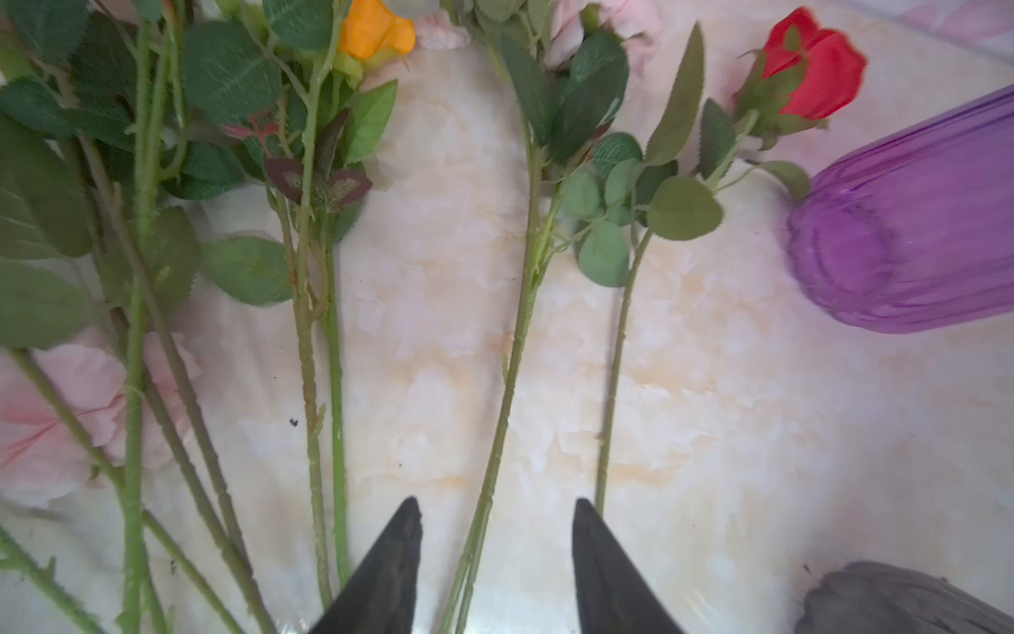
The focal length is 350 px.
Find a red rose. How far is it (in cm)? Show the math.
Location: (829, 89)
Opposite edges: (772, 29), (842, 107)
Span in the image = √((842 − 772)² + (107 − 29)²) = 105 px
Real span ≈ 6.0 cm
Depth = focal length × real span / span in the image = 350 × 6.0 / 105 = 20.0 cm
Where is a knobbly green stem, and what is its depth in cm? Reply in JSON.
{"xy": [642, 245], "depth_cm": 20.8}
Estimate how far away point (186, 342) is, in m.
0.18
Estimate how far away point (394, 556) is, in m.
0.07
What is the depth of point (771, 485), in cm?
20.5
